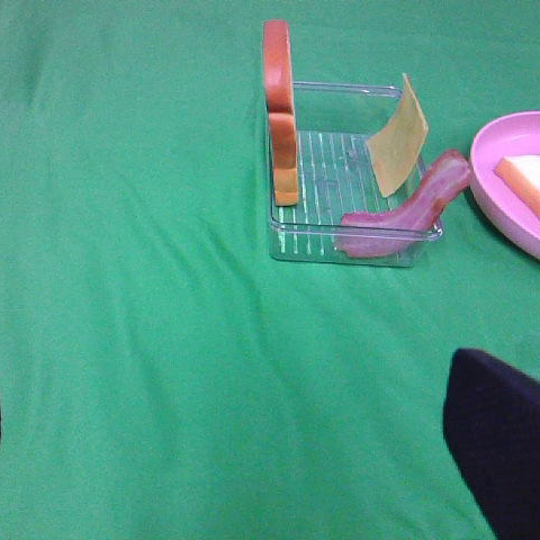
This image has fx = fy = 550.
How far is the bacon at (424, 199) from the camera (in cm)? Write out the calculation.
True size ≈ 11.2 cm
Edges: (343, 251), (470, 170)
Apparent size = √((470 − 343)² + (251 − 170)²) = 151 px
Depth = focal length × true size ÷ apparent size = 550 × 11.2 ÷ 151 = 40.8 cm
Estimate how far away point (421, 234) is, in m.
0.45
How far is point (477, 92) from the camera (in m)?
0.64
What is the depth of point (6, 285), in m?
0.43
